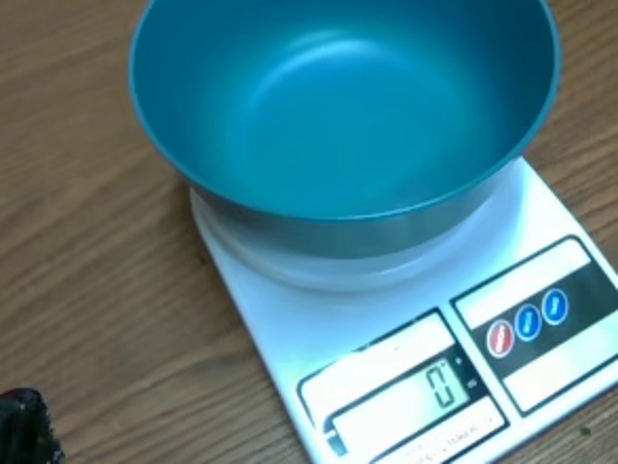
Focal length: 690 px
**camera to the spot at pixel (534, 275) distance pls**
It's 29.6 centimeters away.

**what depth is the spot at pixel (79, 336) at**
About 32.8 centimeters.

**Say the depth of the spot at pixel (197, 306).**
It's about 33.0 centimeters away.

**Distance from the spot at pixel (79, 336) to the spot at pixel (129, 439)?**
Around 5.6 centimeters, point to point.

